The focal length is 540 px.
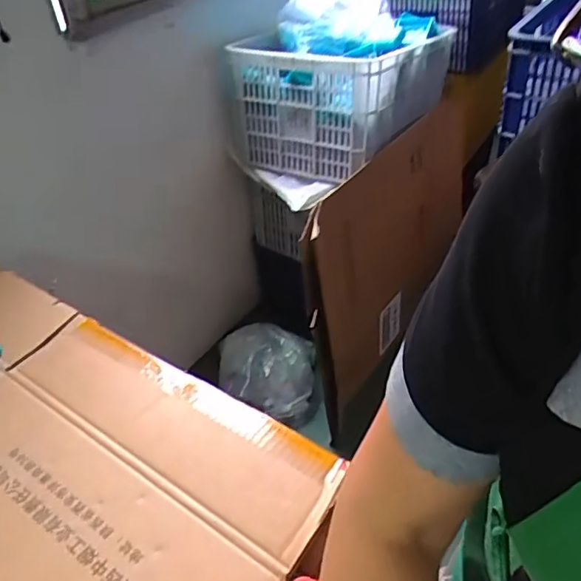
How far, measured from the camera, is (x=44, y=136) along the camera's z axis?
1.033 meters

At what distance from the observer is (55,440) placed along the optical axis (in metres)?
0.611

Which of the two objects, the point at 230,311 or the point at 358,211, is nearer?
the point at 358,211

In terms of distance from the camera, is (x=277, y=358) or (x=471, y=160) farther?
(x=471, y=160)

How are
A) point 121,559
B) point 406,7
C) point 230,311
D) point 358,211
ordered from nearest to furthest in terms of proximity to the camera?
1. point 121,559
2. point 358,211
3. point 406,7
4. point 230,311

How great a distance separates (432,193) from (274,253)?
55.9 centimetres

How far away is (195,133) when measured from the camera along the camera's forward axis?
1.371m

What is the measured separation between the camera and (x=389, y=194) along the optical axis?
1.494m

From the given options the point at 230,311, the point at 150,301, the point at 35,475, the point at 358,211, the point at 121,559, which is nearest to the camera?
the point at 121,559

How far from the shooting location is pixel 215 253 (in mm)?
1873

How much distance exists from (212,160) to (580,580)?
4.566 feet

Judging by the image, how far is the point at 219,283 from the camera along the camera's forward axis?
79.14 inches

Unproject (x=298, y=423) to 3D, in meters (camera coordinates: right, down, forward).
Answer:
(0.022, 0.385, 1.565)

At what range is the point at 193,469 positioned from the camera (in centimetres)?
57.3

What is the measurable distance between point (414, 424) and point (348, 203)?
1.063 metres

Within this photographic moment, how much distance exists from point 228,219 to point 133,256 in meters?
0.342

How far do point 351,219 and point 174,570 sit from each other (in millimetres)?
1006

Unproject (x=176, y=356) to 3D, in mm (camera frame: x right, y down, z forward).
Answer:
(-433, 251, 2057)

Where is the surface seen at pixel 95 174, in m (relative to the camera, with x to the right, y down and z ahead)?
(-0.442, -0.264, 1.231)

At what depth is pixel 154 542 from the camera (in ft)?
1.686

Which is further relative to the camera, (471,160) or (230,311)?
(230,311)

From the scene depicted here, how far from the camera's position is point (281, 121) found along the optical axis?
4.644 ft

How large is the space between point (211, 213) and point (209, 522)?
1.272 meters
